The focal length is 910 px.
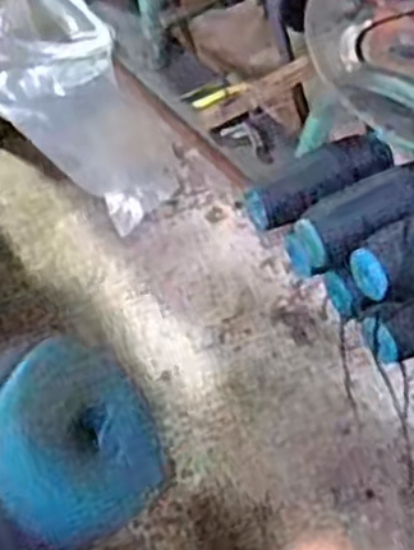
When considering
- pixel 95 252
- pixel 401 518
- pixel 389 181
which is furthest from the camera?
pixel 95 252

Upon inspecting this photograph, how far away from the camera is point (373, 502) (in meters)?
1.505

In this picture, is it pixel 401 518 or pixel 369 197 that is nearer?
pixel 369 197

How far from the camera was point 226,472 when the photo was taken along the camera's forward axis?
5.149 feet

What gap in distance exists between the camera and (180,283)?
182.9cm

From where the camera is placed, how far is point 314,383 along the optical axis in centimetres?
163.0

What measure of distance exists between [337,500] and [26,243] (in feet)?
2.786

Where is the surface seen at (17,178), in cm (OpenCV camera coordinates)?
(-42.4, -21.8, 202.5)

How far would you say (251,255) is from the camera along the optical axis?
1845 mm

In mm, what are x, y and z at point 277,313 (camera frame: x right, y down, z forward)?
(136, 72, 1750)

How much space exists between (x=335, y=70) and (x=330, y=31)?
1.54 inches

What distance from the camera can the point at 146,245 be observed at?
6.218ft

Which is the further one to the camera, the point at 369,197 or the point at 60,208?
the point at 60,208

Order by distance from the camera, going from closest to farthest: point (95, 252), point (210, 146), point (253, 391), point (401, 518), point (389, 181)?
point (389, 181)
point (210, 146)
point (401, 518)
point (253, 391)
point (95, 252)

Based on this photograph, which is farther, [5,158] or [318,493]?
[5,158]

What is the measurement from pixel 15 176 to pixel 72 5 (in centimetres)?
83.4

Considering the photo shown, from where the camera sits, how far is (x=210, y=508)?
154.1cm

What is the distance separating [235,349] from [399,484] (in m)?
0.393

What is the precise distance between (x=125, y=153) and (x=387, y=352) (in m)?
0.711

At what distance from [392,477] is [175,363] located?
436mm

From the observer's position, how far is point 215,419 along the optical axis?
5.320ft

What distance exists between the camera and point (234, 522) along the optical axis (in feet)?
5.025

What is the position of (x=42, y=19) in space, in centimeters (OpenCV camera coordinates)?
(-24.4, -37.9, 132.2)
